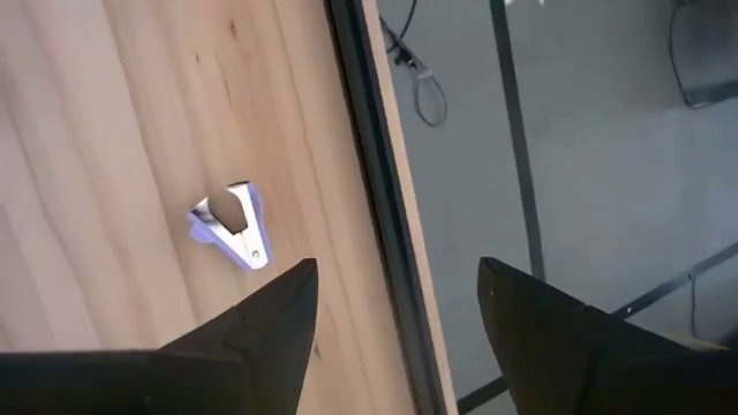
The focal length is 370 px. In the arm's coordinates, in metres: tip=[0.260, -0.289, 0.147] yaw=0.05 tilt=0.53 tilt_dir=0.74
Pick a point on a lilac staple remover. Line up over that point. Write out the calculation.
Lilac staple remover: pixel (250, 240)
Spot straight below the gripper: (280, 228)
Gap right in the picture: about -0.024 m
Gap up in the picture: about -0.004 m
Picture right, in the arm's axes = (cos(yaw), sin(yaw)) = (cos(0.05), sin(0.05)) = (0.999, 0.050)
Picture up, in the arm's axes = (-sin(yaw), cos(yaw)) = (-0.050, 0.999)
Move = gap right * picture right + gap up * picture up = -0.024 * (0.999, 0.050) + (-0.004) * (-0.050, 0.999) = (-0.024, -0.005) m
New position = tip + move = (0.260, -0.289) + (-0.024, -0.005) = (0.236, -0.294) m
Distance to move = sqrt((-0.024)^2 + (-0.005)^2) = 0.025 m
Lined up already (within 0.02 m)? 0.025 >= 0.02, so no
